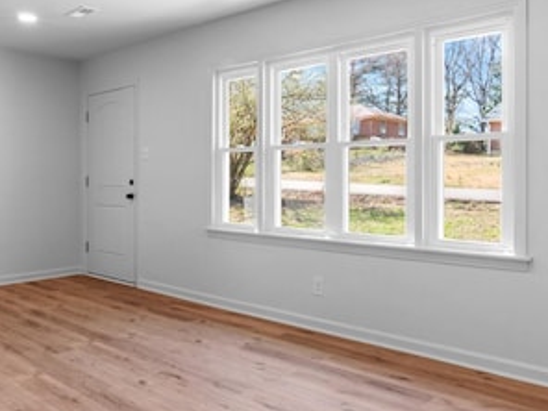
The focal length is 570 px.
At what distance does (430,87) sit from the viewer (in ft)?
12.8

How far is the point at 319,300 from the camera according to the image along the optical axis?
4428mm

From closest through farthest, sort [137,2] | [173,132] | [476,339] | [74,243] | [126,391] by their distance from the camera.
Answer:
[126,391] < [476,339] < [137,2] < [173,132] < [74,243]

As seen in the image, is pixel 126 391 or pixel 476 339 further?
pixel 476 339

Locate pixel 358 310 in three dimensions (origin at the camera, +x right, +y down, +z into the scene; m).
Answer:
(0.57, 0.74, 4.21)

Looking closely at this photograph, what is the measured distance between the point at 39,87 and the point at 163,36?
5.65ft

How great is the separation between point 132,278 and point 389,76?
11.2ft

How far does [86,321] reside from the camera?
177 inches

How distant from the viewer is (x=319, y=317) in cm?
443

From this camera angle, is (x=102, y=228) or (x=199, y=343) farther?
(x=102, y=228)

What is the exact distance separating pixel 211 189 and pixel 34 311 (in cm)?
189

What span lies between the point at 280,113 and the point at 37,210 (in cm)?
319

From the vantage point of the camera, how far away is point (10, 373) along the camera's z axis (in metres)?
3.25

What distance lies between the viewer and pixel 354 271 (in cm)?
423

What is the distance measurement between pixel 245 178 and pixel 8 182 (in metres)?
2.79

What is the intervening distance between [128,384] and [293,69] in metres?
2.78

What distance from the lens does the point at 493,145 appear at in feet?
12.2

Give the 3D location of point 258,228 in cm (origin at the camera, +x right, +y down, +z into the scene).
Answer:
(-16, 19, 484)

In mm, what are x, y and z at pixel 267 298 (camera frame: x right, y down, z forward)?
(-79, 764, 4768)

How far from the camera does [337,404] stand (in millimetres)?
3043

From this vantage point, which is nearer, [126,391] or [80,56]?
[126,391]

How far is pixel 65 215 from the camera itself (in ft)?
21.2

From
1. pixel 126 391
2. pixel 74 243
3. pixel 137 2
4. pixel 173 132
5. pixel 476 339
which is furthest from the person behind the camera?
pixel 74 243
